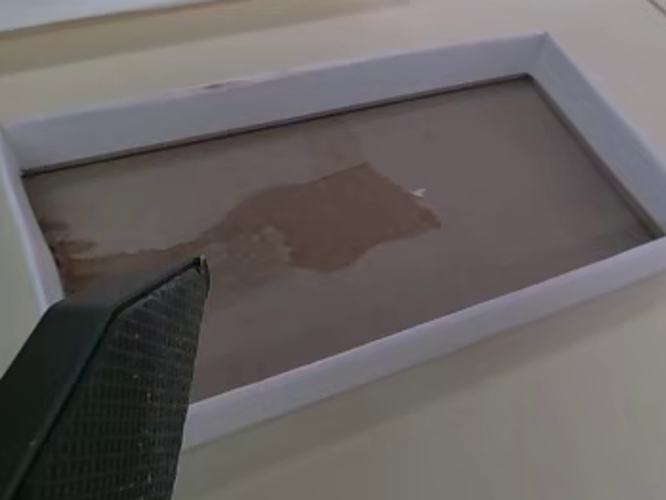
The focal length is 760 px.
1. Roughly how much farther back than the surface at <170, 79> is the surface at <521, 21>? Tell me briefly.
By about 51 mm.
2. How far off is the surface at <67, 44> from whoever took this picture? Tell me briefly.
Close to 255 mm.
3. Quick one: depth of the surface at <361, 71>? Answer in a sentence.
The surface at <361, 71> sits about 249 mm away.
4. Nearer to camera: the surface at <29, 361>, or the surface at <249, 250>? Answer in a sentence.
The nearer one is the surface at <29, 361>.
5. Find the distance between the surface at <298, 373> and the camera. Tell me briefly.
About 177 mm.
